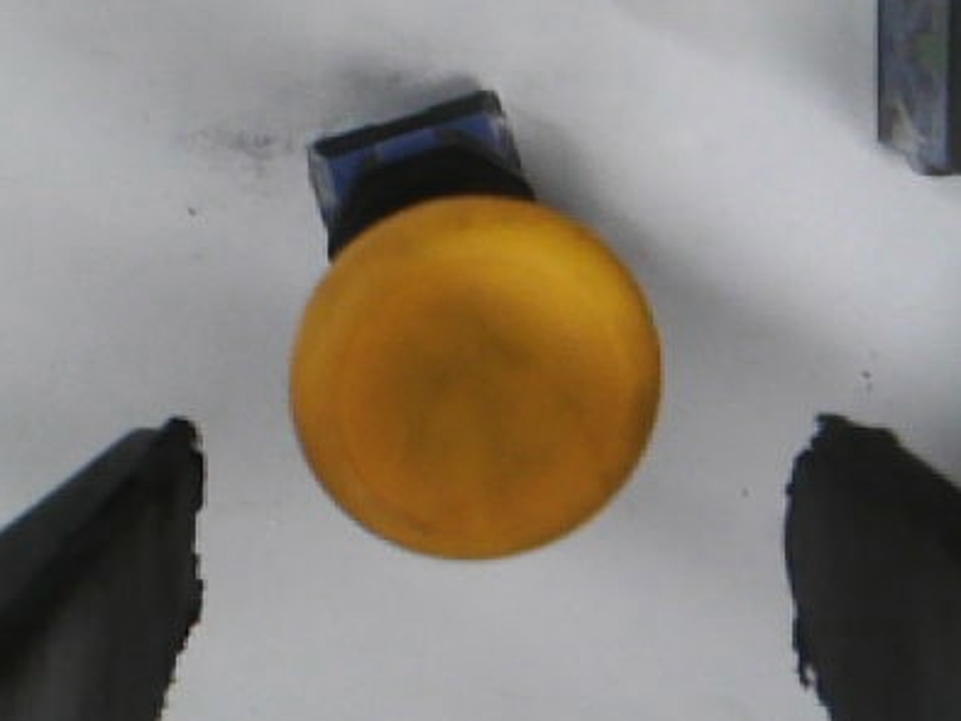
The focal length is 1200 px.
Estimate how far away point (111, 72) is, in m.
0.183
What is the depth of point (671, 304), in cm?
20.1
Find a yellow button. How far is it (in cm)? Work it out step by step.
Pixel: (478, 345)
Endpoints: (292, 377), (659, 377)
Size in pixels = 659 - 292 = 367 px
Actual size ≈ 3.7 cm
Distance = focal length · actual size / size in pixels = 1200 · 3.7 / 367 = 12.1 cm
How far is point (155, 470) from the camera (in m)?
0.113
